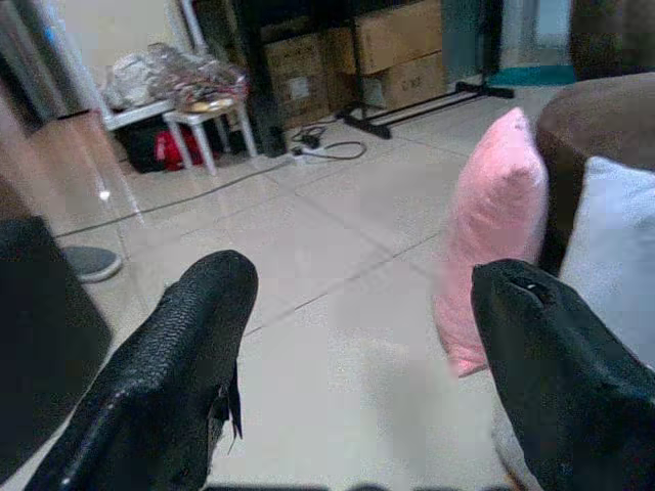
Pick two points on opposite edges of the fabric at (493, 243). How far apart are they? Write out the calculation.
Physical size ≈ 14.2 cm
Edge pixels: (448, 234), (539, 252)
Size in the image = √((539 - 448)² + (252 - 234)²) = 93 px
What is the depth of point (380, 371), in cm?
72.9
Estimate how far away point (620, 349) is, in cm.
6.4
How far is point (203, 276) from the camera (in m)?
0.08
